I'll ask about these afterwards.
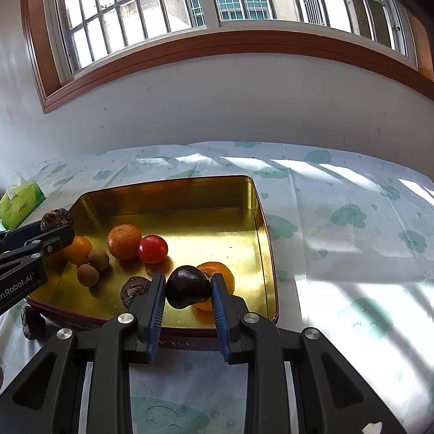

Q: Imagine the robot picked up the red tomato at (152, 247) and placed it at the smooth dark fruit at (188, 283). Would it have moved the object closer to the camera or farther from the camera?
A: Closer.
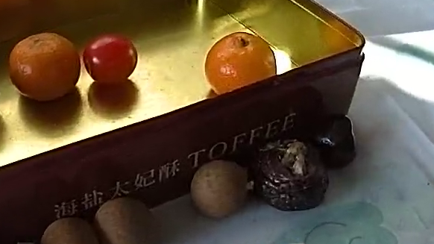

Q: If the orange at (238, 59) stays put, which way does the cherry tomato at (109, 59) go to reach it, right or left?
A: Right.
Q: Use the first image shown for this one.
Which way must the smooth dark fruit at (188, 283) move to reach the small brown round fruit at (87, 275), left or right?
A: Left.
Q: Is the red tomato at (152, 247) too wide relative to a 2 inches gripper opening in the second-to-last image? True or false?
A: False.
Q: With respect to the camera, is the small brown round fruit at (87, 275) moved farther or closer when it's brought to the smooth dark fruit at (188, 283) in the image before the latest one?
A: Closer.
